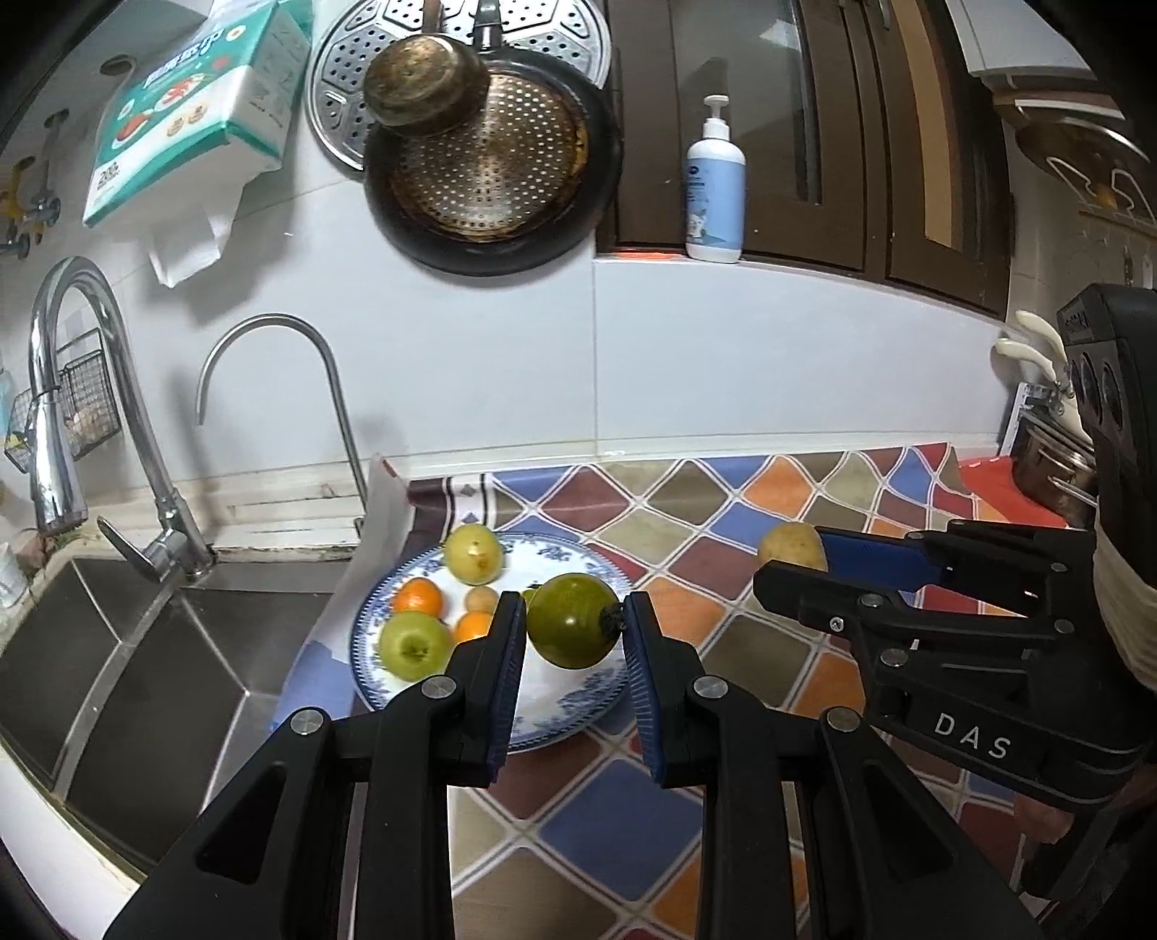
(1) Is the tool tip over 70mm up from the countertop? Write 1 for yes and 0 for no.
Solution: 1
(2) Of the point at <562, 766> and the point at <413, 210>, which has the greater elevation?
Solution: the point at <413, 210>
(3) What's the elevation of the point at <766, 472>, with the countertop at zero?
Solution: 29mm
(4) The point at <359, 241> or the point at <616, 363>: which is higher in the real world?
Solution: the point at <359, 241>
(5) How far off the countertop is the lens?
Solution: 248mm
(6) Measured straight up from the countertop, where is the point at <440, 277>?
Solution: 236mm
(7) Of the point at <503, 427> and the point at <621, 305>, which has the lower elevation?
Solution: the point at <503, 427>
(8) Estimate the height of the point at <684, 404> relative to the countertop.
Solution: 94mm
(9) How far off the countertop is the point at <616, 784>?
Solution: 0mm
